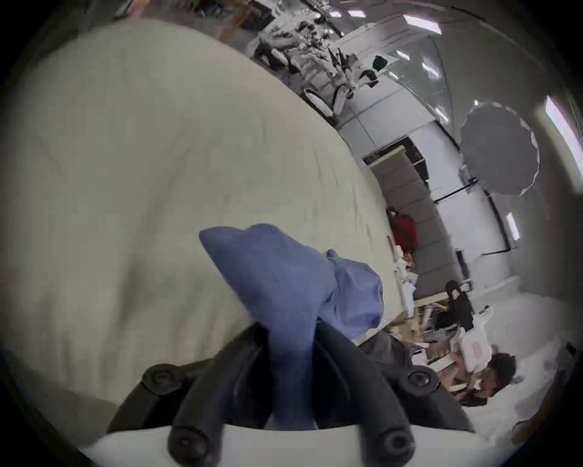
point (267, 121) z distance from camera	0.40 m
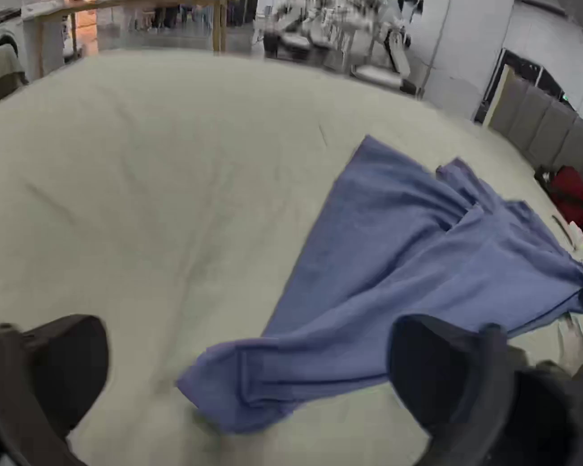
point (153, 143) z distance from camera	0.31 m
